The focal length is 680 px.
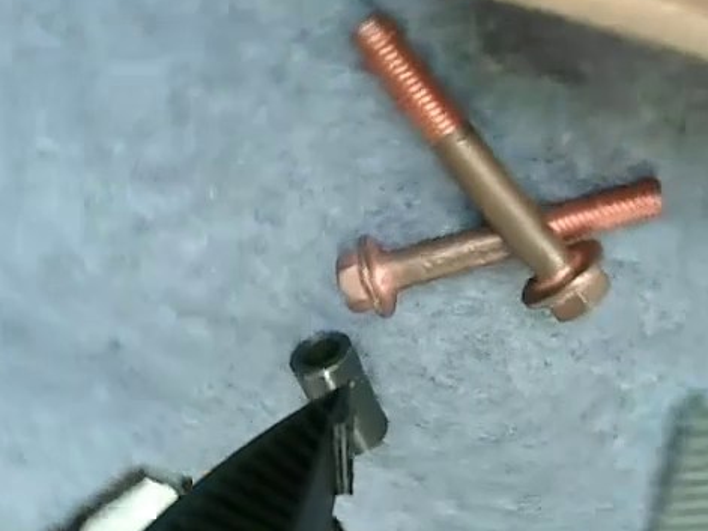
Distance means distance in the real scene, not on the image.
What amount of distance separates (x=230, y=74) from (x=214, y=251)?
0.051m

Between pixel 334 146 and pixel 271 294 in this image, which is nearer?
pixel 334 146

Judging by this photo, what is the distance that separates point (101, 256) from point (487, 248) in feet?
0.358

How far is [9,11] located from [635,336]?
0.167 m

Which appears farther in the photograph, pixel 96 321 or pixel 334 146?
pixel 96 321

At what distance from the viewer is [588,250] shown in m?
0.151

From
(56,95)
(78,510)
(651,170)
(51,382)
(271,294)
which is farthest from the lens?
(78,510)

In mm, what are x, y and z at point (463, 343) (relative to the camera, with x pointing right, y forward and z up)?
(30, 186, -22)

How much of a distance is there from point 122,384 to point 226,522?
0.149m

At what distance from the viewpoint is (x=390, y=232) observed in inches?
6.68

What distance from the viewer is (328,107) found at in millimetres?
154

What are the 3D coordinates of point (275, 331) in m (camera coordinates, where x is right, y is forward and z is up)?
(-0.023, 0.199, -0.019)

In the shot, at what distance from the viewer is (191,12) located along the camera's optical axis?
5.85 inches

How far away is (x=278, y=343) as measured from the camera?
20.2cm

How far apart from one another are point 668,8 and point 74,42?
0.128 meters

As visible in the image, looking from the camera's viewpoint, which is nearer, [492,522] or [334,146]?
[334,146]

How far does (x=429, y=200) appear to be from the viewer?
6.38 inches

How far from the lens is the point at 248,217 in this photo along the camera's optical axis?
0.177m

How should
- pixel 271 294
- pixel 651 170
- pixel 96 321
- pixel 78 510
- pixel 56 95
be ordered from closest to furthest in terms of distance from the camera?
pixel 651 170 → pixel 56 95 → pixel 271 294 → pixel 96 321 → pixel 78 510

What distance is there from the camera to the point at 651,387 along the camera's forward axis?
0.593 feet

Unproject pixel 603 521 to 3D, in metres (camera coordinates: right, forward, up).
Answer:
(0.084, 0.220, -0.086)

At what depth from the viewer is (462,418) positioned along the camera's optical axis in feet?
0.671

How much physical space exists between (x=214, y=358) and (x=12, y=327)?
2.64 inches
